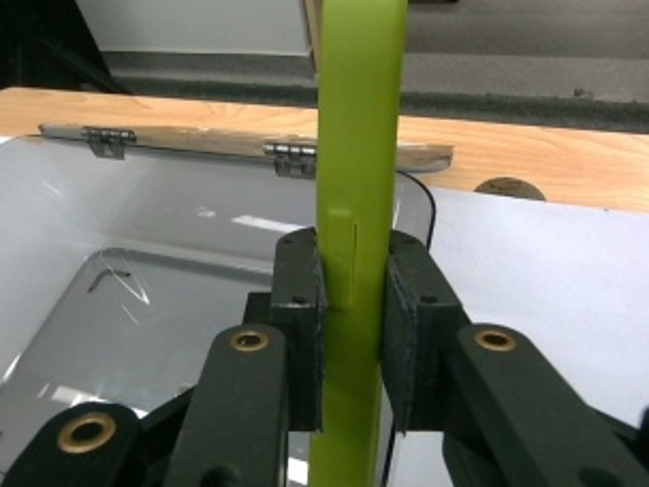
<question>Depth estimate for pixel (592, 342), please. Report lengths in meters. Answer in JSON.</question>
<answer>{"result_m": 0.240}</answer>
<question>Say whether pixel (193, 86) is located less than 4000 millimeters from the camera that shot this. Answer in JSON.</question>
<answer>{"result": true}</answer>
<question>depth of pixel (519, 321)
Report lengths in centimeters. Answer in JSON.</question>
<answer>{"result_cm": 25.1}</answer>
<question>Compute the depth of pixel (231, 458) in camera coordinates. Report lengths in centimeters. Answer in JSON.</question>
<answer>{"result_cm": 4.3}</answer>
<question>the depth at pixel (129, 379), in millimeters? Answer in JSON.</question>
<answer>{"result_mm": 255}</answer>
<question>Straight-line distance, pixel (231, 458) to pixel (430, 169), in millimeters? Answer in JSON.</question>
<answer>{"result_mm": 180}</answer>
